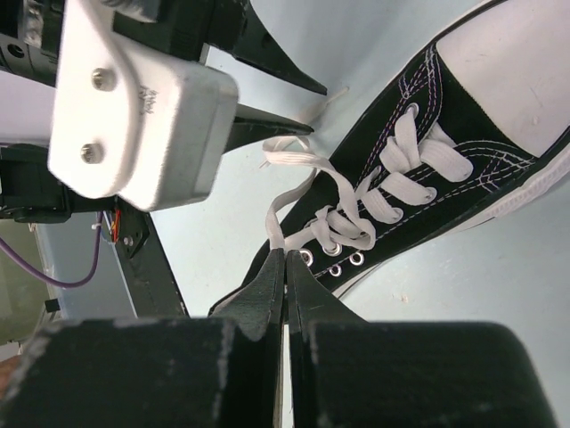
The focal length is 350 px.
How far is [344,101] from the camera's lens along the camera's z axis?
236 mm

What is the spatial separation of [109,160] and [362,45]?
0.187 m

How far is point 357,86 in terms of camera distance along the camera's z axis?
0.749 feet

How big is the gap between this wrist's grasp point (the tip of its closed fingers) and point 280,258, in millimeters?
19

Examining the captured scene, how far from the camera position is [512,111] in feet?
0.433

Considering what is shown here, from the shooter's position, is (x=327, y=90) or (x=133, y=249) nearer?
(x=327, y=90)

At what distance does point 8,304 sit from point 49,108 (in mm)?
1833

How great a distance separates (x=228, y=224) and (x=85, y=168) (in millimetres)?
235

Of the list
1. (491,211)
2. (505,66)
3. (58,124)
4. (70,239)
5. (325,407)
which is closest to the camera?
(325,407)

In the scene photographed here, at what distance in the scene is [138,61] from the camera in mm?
84

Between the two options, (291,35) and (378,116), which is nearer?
(378,116)

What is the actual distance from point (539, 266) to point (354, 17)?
0.183m

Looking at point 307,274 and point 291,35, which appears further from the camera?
point 291,35

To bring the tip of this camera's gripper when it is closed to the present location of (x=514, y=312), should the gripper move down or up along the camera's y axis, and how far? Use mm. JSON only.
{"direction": "down", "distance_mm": 32}

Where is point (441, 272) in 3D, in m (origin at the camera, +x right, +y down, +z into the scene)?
(0.088, 0.032, 0.200)

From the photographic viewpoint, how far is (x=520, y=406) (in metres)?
0.029

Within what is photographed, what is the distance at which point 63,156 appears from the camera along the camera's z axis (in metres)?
0.104

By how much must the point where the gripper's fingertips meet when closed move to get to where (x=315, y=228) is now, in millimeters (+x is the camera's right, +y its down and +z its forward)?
(14, -11, 17)

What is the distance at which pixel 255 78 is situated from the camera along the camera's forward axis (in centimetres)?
29.6

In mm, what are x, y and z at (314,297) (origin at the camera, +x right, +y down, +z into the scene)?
(7, 22, 93)

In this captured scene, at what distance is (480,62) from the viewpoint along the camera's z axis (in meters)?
0.140

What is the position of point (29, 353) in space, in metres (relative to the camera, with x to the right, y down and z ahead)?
(-0.025, 0.013, 0.033)

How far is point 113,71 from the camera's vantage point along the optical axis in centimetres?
8.4

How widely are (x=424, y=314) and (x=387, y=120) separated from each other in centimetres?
11.6

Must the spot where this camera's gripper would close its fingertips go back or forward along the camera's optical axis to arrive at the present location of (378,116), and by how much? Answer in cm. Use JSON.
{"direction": "forward", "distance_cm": 3.6}

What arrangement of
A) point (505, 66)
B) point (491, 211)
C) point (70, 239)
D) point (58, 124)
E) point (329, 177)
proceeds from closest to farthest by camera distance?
point (58, 124) → point (505, 66) → point (491, 211) → point (329, 177) → point (70, 239)

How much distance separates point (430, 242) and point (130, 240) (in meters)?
0.399
